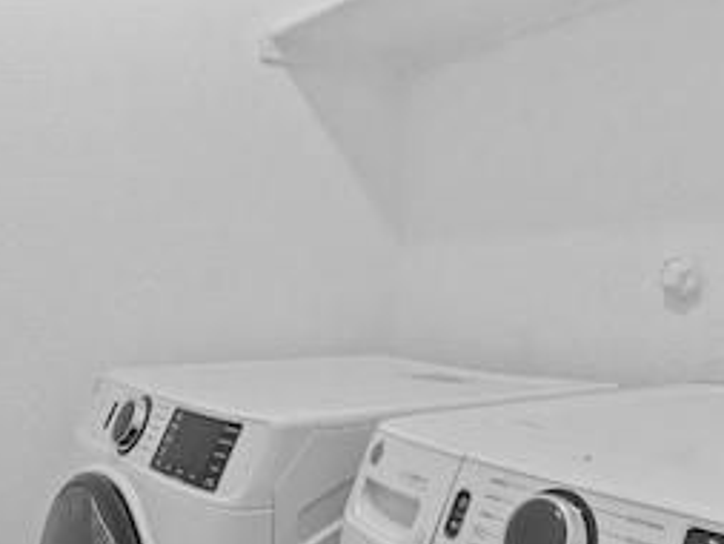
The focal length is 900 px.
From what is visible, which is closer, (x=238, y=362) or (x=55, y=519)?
(x=55, y=519)

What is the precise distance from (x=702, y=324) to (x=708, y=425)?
1.79 feet

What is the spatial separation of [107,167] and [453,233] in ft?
2.48

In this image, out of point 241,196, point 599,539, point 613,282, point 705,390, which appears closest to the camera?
point 599,539

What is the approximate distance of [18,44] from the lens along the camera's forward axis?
5.64ft

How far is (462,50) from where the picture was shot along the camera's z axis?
2.02m

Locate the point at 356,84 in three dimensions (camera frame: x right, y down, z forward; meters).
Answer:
(-0.01, -0.44, 2.12)

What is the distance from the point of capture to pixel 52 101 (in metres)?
1.75

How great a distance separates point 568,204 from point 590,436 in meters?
0.92

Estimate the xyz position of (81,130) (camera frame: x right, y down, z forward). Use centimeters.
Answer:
(-56, -28, 178)

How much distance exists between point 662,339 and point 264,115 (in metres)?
0.97

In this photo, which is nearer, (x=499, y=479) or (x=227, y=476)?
(x=499, y=479)

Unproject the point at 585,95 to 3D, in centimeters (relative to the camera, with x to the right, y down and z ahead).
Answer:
(42, -33, 170)

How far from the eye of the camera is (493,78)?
1925 millimetres

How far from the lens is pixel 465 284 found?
1.97 m

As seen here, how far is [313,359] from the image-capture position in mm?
1951

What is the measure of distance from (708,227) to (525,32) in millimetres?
596

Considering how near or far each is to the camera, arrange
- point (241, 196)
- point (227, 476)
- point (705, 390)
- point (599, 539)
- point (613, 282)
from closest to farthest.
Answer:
point (599, 539) < point (227, 476) < point (705, 390) < point (613, 282) < point (241, 196)

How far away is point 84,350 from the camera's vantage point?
177cm

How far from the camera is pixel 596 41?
5.50ft

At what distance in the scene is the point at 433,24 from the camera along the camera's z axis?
74.5 inches

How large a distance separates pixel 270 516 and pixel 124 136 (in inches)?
40.2

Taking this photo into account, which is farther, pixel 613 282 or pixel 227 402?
pixel 613 282
